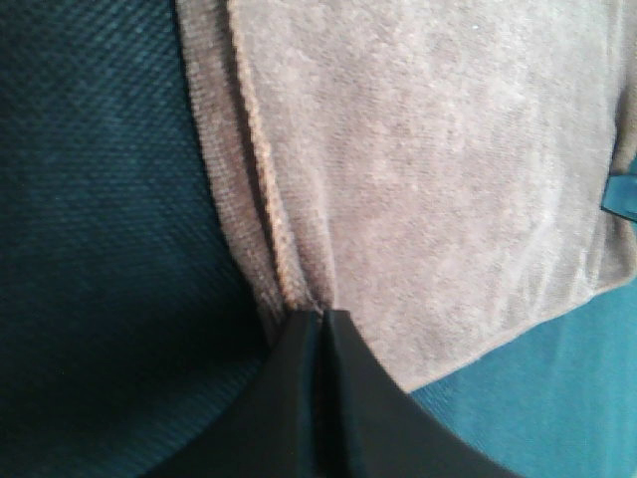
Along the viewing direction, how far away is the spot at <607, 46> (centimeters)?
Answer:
about 29.0 centimeters
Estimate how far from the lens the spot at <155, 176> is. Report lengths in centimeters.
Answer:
about 10.2 centimeters
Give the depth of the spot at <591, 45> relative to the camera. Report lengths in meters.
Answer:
about 0.271 meters
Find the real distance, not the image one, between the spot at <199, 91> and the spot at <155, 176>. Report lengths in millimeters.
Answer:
about 21 millimeters
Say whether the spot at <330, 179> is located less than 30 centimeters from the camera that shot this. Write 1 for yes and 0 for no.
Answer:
1
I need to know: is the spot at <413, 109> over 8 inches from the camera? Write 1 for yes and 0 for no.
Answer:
0
